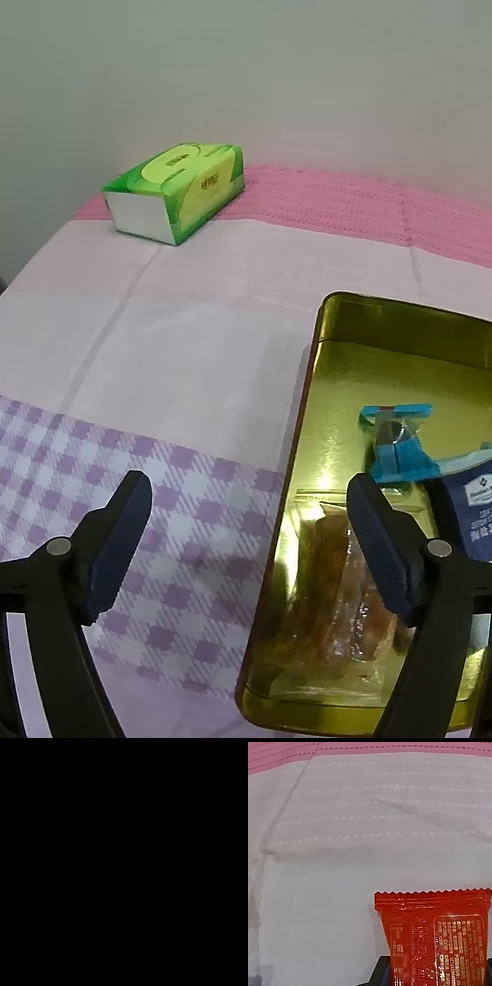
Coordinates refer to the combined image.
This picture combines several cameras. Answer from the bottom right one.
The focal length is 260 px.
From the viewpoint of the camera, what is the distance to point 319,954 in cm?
13.1

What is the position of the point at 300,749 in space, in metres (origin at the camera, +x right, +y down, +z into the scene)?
(-0.083, -0.126, 0.259)

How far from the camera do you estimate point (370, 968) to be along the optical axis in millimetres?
122

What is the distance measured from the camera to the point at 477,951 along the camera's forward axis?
3.86 inches

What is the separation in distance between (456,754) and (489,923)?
0.534 feet

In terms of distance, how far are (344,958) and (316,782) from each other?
153mm

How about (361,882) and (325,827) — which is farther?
(325,827)

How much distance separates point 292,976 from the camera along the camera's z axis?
4.96 inches

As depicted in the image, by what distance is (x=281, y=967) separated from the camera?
13.0 centimetres

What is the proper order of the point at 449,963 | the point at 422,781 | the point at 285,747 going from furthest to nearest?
the point at 285,747 → the point at 422,781 → the point at 449,963

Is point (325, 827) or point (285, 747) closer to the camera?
point (325, 827)

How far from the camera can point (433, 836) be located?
16.2cm

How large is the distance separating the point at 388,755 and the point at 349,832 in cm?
9.8

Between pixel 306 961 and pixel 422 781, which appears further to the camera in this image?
pixel 422 781

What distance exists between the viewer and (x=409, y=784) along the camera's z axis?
0.19 m

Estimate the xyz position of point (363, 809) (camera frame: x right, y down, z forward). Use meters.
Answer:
(-0.005, -0.039, 0.186)

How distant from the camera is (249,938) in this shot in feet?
0.47

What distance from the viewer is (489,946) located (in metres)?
0.12

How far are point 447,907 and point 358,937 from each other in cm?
5.0

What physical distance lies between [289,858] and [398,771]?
11.2 centimetres

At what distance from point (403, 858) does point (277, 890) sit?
0.08 m

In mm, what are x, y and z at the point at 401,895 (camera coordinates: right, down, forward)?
(15, 15, 122)

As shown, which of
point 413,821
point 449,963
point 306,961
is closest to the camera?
point 449,963
